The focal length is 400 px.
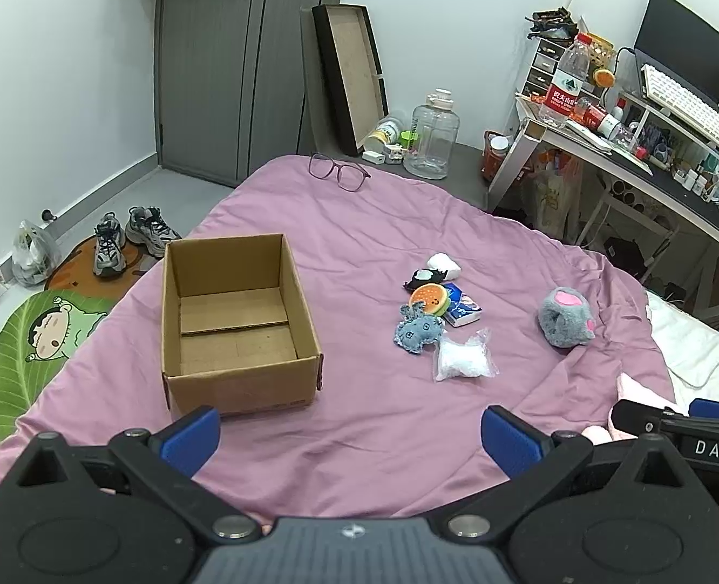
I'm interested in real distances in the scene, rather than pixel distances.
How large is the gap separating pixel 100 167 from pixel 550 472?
5.683ft

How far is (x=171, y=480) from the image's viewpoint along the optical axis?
0.069 meters

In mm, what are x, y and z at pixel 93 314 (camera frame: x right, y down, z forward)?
(-779, 58, 994)

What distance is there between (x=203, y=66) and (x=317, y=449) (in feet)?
4.975

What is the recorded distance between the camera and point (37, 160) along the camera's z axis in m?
1.001

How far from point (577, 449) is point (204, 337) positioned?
0.468 metres

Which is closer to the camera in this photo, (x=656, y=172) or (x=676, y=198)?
(x=676, y=198)

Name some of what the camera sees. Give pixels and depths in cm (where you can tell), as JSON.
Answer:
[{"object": "blue-grey plush", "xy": [417, 330], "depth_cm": 51.6}, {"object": "black-and-white plush", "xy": [424, 278], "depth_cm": 61.0}, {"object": "grey paw plush", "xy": [565, 323], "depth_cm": 53.9}, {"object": "purple bedspread", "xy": [384, 439], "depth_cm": 41.6}, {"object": "leaning tray", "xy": [351, 77]}, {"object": "water jug", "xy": [432, 137]}]

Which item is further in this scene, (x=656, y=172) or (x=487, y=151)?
(x=487, y=151)

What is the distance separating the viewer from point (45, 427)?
33.1 cm

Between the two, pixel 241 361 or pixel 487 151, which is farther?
pixel 487 151

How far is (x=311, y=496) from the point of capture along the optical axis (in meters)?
0.373

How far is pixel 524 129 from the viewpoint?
73.6 centimetres

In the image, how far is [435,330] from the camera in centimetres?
51.3

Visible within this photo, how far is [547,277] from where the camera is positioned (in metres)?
0.688

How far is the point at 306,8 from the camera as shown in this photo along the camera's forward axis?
2.575ft

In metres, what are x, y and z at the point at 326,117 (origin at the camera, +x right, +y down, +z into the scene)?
(-0.082, -0.441, 0.949)

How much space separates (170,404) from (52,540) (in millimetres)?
371
